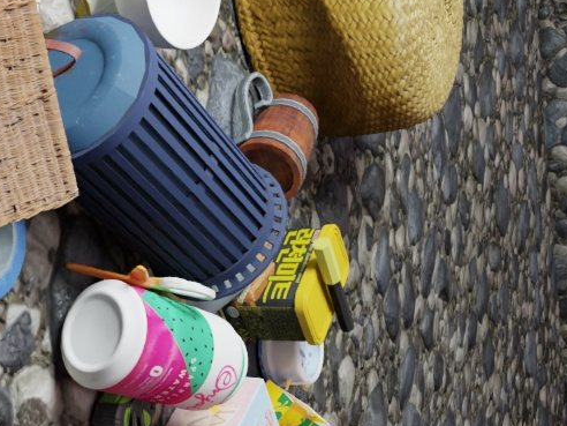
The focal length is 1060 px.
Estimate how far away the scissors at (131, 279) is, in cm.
87.4
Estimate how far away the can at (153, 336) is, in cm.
89.2
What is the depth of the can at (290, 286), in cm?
113.7
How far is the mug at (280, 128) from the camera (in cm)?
114.5
